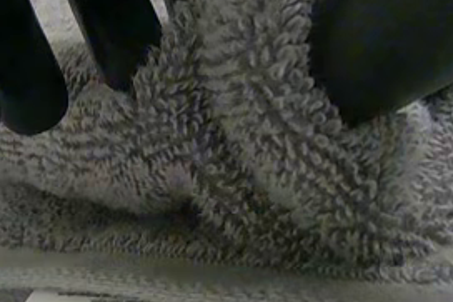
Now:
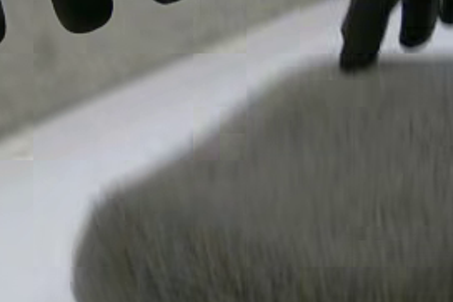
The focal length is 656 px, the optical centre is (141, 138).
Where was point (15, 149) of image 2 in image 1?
out of view
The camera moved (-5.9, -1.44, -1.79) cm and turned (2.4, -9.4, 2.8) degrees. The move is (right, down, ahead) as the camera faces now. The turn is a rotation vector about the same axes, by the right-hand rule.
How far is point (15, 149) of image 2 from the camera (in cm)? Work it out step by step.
Match in image 1: out of view, so can't triangulate
Estimated depth ~ 63.1 cm
